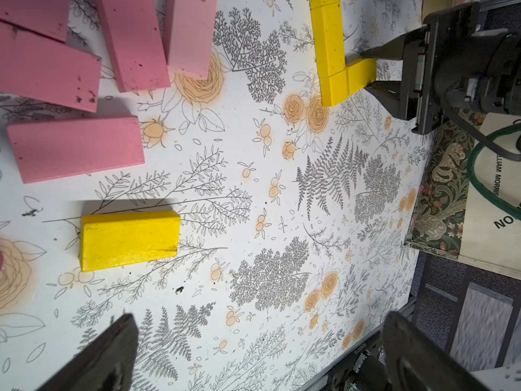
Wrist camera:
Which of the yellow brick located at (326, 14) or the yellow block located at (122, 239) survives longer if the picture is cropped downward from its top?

The yellow block.

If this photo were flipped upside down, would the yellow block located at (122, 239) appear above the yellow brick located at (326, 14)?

Yes.

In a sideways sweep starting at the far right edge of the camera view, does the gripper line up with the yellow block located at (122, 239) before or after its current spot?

After.

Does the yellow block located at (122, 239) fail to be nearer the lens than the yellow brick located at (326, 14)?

No.

